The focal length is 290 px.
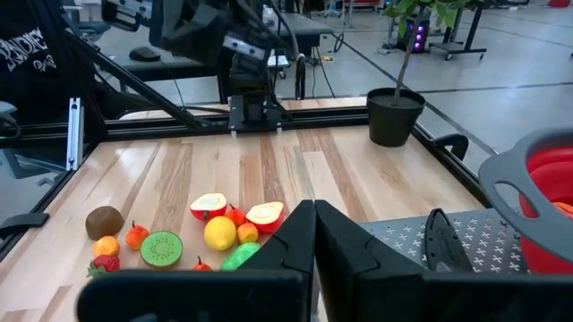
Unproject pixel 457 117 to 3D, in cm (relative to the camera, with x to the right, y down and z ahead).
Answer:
(165.3, -43.4, 278.4)

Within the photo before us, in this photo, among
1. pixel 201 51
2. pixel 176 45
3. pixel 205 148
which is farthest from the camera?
pixel 205 148

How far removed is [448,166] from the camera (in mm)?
566

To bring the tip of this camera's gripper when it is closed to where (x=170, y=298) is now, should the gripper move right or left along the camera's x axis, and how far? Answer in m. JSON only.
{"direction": "left", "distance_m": 0.024}

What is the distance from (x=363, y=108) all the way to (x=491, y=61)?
487.0 cm

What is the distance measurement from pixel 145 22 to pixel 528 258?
1.369 feet

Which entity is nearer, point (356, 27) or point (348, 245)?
point (348, 245)

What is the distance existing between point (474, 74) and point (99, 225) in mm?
4591

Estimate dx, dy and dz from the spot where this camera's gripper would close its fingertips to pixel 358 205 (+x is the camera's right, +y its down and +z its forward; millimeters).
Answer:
(110, 53, 375)

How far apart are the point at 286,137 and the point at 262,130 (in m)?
0.060

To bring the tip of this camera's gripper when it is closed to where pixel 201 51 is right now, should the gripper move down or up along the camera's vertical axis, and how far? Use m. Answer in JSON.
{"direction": "up", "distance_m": 0.137}

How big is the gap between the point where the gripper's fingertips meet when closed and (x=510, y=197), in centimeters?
15.3

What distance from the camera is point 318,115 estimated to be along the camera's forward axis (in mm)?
744

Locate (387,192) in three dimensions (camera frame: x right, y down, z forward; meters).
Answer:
(0.177, 0.053, 0.511)

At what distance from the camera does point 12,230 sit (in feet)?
1.433

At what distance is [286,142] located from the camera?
2.165ft

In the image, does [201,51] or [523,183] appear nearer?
[523,183]

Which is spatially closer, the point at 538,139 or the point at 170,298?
the point at 170,298

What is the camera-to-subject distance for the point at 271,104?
71.6cm

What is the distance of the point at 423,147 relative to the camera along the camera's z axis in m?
0.643

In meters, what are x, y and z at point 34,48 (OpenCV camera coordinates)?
(-0.850, -0.384, 0.971)

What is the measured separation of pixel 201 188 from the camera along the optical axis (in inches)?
20.67

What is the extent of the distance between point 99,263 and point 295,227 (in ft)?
1.243

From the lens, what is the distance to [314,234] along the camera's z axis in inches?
3.23

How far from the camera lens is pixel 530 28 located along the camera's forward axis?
5.198 meters

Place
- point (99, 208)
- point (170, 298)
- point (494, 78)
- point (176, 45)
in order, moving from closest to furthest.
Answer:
point (170, 298)
point (176, 45)
point (99, 208)
point (494, 78)

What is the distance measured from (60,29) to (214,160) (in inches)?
14.47
